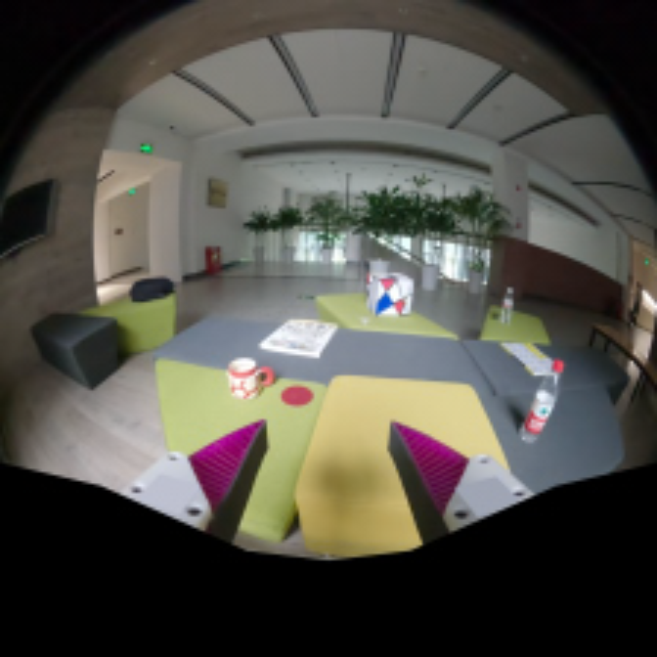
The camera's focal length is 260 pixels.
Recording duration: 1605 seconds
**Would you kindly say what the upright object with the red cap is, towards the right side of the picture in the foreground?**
It is a clear plastic bottle with a red cap and a red and white label.

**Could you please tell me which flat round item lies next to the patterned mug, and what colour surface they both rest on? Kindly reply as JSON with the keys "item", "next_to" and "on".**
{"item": "red disc", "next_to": "patterned mug", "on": "green surface"}

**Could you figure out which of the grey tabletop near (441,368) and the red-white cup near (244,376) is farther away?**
grey tabletop

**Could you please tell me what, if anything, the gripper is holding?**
Nothing; the gripper is empty.

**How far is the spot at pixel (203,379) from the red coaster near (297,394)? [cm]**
32.5

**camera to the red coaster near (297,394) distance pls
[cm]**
71.5

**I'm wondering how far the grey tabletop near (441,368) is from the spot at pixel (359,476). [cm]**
60.7

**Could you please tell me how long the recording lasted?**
The recording lasted 1605 seconds.

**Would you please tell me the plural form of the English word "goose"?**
Geese

